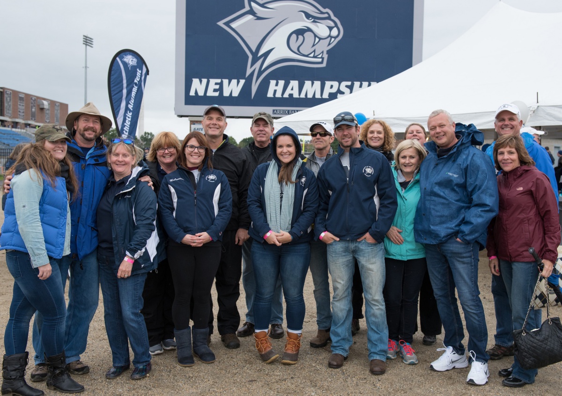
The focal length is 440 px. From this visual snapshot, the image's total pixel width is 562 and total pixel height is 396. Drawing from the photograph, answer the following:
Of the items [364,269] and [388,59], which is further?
[388,59]

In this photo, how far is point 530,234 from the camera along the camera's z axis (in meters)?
3.19

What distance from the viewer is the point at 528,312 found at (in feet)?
10.4

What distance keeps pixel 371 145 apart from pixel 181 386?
2.68m

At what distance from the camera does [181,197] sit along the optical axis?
352 centimetres

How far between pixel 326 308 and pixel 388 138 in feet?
5.69

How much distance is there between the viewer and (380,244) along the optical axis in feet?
11.6

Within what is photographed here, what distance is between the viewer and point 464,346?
3893 mm

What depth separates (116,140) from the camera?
342 centimetres

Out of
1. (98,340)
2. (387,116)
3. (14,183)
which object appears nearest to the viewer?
(14,183)

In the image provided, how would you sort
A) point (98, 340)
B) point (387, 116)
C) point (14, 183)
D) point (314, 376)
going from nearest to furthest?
point (14, 183), point (314, 376), point (98, 340), point (387, 116)

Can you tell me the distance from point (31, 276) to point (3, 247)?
0.25 m

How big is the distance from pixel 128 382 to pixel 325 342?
174cm

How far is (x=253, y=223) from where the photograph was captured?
3.68 metres

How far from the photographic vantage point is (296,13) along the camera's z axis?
15.2m

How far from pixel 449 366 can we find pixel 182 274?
7.45 ft

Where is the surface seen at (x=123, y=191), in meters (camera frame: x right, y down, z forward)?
(-1.16, -0.05, 3.25)

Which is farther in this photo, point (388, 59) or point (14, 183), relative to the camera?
point (388, 59)

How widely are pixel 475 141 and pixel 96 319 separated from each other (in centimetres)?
409

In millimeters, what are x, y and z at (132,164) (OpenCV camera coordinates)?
(-1146, -259, 3402)

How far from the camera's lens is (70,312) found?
3.37m

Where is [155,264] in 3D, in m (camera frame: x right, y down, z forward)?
(-0.99, 0.53, 3.46)

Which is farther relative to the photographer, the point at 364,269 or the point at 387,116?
the point at 387,116
